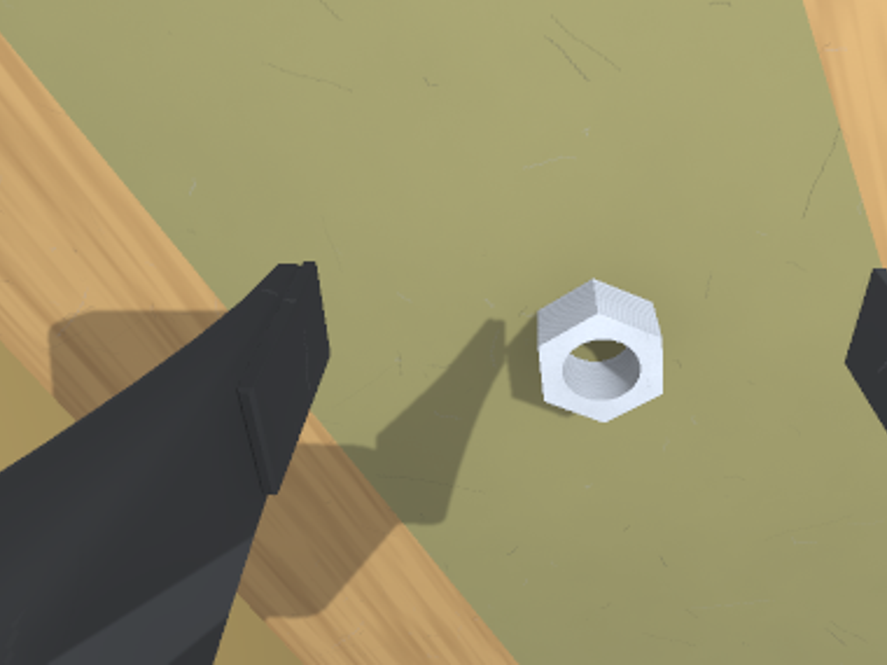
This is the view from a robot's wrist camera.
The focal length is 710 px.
Prompt: Is the spot at pixel (605, 663) inside 19 inches of the manipulator's finger tips?
Response: yes

Prompt: Still short of the nut after the jaws advance 10 inches straight ahead?
Response: no

Prompt: To center the nut on the gripper's axis, what sideways and vertical motion is required? Roughly is fine.
Response: 1 inch to the right, then 4 inches down

Prompt: Quick one: depth of the spot at pixel (787, 360)? Roughly is fine.
Response: 10 inches

Prompt: What about the spot at pixel (692, 353), within 10 inches of the jaw tips?
Response: yes

